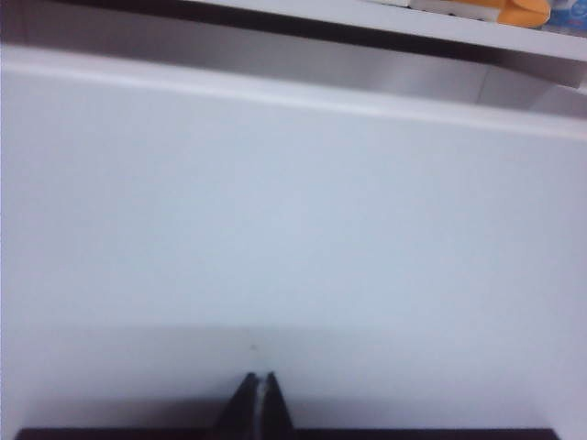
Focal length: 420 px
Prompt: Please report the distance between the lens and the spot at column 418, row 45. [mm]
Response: approx. 348 millimetres

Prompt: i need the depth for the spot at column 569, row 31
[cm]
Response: approx. 46.0 centimetres

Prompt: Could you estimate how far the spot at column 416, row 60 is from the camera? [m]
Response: approx. 0.353 metres

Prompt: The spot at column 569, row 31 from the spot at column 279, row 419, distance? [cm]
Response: approx. 54.4 centimetres

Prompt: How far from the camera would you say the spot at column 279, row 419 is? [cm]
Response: approx. 8.1 centimetres

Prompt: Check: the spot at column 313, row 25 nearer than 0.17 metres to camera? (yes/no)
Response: no

